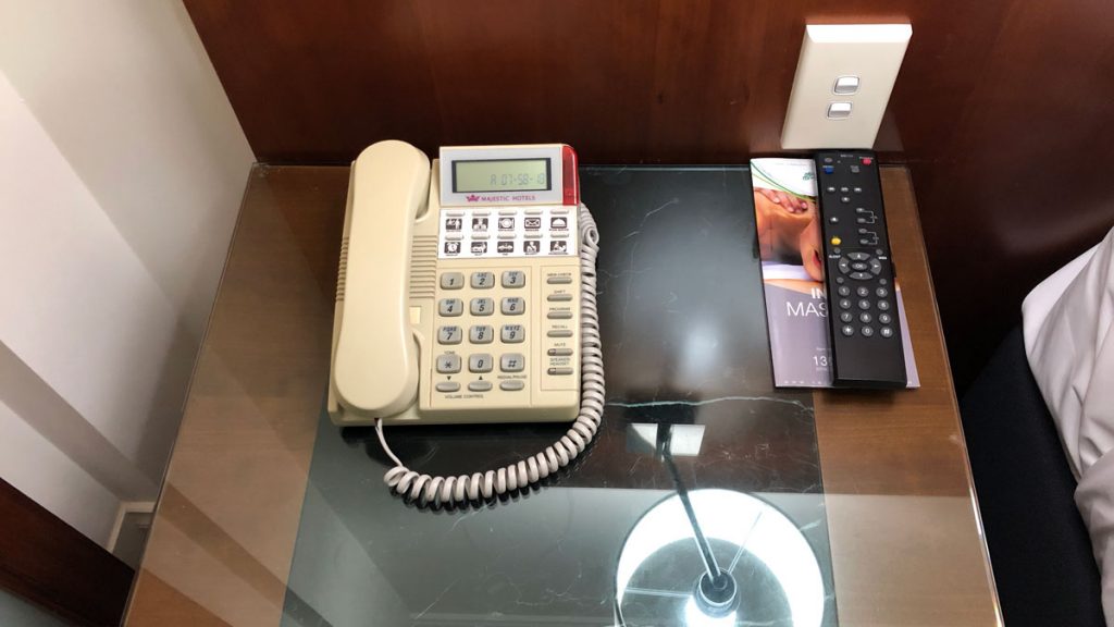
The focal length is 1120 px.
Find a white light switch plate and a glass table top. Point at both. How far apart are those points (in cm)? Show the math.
White light switch plate: at (833, 64), depth ~ 82.9 cm
Glass table top: at (602, 514), depth ~ 77.5 cm
Gap in the image plane ~ 36.6 cm
Depth gap = 82.9 - 77.5 = 5.4 cm
Total distance = sqrt(gap in the image plane**2 + depth gap**2) = sqrt(36.6**2 + 5.4**2) = 37.0 cm
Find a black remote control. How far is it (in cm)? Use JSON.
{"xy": [859, 273], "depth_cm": 83.1}
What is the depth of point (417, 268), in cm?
81.1
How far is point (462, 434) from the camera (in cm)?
80.6
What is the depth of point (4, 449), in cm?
82.2
